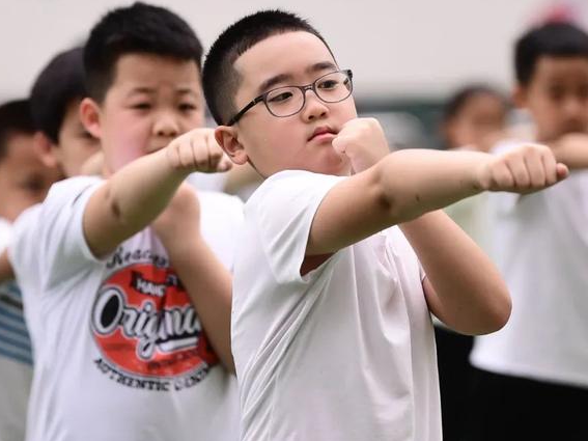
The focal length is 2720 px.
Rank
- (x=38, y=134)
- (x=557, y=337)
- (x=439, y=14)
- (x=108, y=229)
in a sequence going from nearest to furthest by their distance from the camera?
1. (x=108, y=229)
2. (x=38, y=134)
3. (x=557, y=337)
4. (x=439, y=14)

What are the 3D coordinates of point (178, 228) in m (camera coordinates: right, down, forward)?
(-0.23, 0.02, 5.48)

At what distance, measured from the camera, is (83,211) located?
5403mm

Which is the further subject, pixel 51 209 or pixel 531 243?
pixel 531 243

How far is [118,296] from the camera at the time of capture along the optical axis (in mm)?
5535

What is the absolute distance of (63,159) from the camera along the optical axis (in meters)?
6.50

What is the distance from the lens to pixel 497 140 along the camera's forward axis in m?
11.7

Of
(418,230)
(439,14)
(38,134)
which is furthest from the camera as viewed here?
(439,14)

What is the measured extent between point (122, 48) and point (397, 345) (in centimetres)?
162

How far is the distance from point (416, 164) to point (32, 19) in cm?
1225

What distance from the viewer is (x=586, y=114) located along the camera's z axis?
27.0ft

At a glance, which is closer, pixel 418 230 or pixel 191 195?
pixel 418 230

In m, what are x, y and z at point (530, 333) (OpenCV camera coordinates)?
(0.73, 0.35, 8.38)

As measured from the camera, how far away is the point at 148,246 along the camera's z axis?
222 inches

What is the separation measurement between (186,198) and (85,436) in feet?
1.70

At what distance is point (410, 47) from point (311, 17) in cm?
83

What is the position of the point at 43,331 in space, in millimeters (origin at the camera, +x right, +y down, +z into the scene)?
(-527, 233, 5728)

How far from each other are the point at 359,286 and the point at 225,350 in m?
1.23

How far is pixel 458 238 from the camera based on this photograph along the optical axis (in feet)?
13.7

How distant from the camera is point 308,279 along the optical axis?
4.20m

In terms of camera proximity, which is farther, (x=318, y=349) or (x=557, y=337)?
(x=557, y=337)

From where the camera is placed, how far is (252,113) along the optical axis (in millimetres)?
4532

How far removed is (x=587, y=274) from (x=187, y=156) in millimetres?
3854
